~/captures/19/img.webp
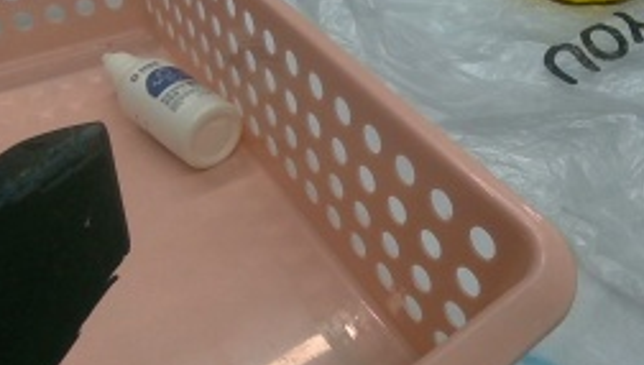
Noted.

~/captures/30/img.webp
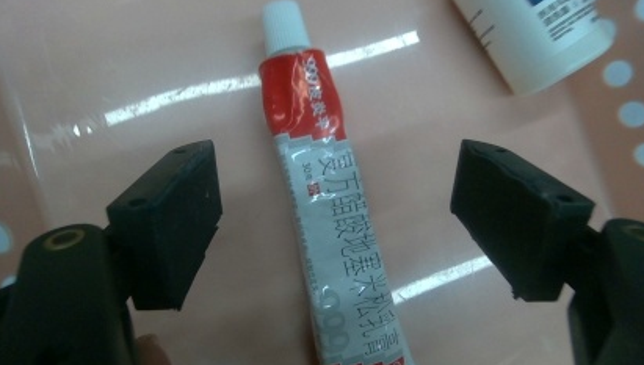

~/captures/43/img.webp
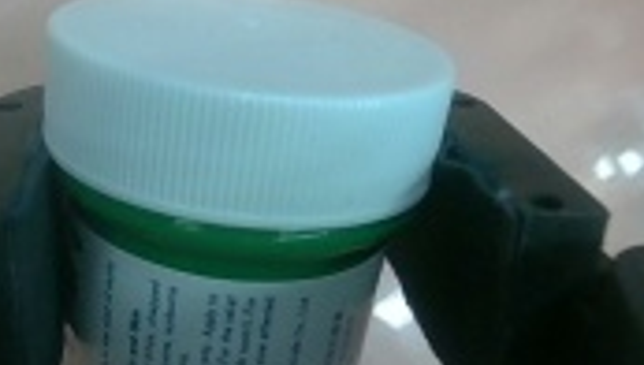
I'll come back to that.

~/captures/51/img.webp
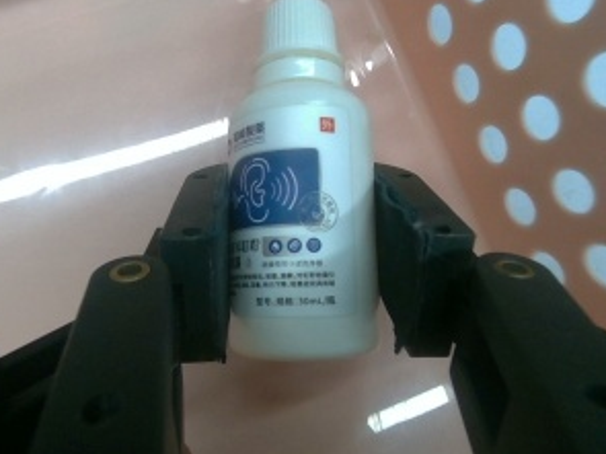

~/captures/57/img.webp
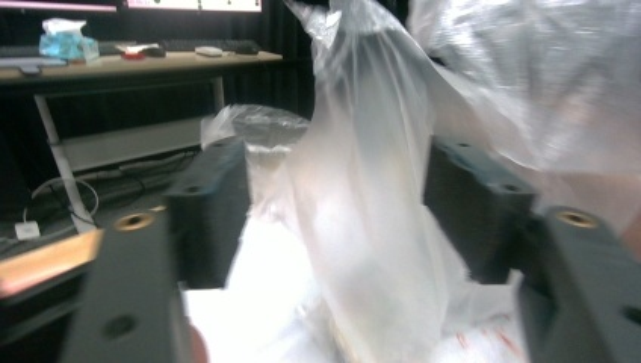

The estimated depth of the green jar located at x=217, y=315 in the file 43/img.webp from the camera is 3.3 inches.
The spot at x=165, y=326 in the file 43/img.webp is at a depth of 3.3 inches.
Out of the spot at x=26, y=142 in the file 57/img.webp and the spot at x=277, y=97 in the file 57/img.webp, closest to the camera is the spot at x=26, y=142 in the file 57/img.webp.
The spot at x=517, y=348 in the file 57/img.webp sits 12.2 inches from the camera.
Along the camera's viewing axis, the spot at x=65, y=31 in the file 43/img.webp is 3.4 inches out.
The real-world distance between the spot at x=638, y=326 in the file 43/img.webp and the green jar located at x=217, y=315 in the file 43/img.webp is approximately 1.5 inches.
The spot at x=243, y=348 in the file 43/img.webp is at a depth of 3.4 inches.
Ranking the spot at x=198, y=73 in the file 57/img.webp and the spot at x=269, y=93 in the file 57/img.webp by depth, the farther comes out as the spot at x=269, y=93 in the file 57/img.webp.
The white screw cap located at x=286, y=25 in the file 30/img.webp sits 4.1 inches from the camera.
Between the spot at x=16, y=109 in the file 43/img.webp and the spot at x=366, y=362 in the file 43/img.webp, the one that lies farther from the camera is the spot at x=366, y=362 in the file 43/img.webp.
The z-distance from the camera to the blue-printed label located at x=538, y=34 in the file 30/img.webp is 4.2 inches.
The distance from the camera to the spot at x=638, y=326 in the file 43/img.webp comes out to 2.9 inches.
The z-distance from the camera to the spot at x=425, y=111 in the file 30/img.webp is 5.0 inches.
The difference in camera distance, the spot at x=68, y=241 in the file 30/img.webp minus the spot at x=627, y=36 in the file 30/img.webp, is -1.8 inches.
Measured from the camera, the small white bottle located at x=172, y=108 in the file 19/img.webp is 9.0 inches away.
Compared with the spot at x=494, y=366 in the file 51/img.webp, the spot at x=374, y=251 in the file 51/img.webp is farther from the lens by 0.9 inches.
